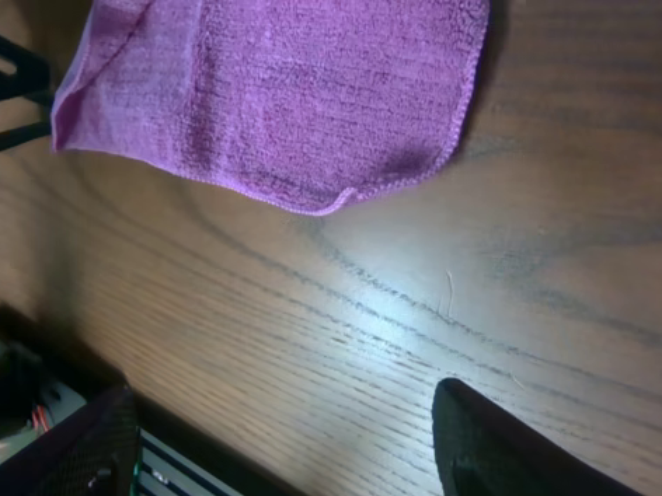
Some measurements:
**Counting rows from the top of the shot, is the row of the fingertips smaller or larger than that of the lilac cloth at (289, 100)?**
Larger.

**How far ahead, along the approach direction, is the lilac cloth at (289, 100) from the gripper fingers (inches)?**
6.2 in.

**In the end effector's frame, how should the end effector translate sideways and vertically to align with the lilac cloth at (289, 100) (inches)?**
0.2 in to the right, 1.8 in up.

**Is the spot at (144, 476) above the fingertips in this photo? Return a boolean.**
False.

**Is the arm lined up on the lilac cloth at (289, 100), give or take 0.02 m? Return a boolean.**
False

